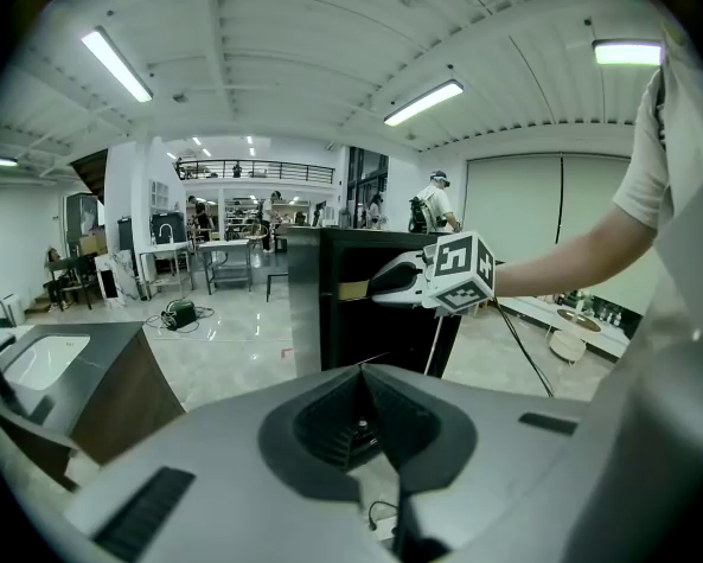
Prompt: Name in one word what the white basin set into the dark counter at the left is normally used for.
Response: Washing

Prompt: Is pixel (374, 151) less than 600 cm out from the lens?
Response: Yes

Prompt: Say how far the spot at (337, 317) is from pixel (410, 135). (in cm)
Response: Approx. 329 cm

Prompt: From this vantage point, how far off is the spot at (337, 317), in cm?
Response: Approx. 32 cm

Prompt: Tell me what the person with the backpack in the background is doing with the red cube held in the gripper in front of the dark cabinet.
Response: The cube by the gripper at the dark cabinet is white with black marker patterns, not red, and it's a different person's arm that reaches to it.

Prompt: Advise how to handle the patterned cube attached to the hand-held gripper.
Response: Keep its printed faces clean and uncovered.

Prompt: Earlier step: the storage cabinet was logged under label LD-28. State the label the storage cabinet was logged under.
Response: It was LD-28.

